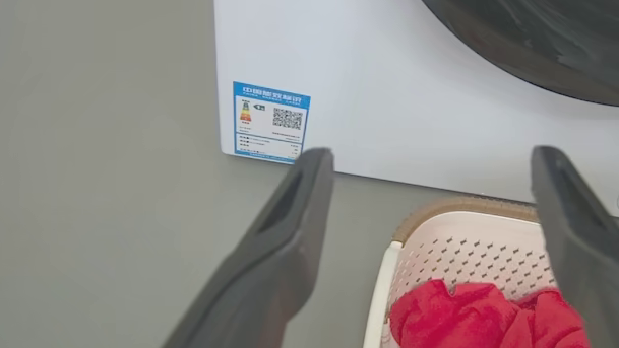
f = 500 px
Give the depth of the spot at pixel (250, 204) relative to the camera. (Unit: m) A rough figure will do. 0.56
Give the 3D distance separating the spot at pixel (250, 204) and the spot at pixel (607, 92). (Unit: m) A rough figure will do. 0.37
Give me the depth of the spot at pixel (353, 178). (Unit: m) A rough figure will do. 0.60
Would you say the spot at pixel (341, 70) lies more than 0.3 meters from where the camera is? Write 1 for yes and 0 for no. 1
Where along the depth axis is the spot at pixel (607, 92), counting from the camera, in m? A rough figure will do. 0.38
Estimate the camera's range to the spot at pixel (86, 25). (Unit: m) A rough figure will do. 0.66
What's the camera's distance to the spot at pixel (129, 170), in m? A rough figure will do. 0.56
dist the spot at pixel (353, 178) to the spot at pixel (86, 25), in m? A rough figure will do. 0.37
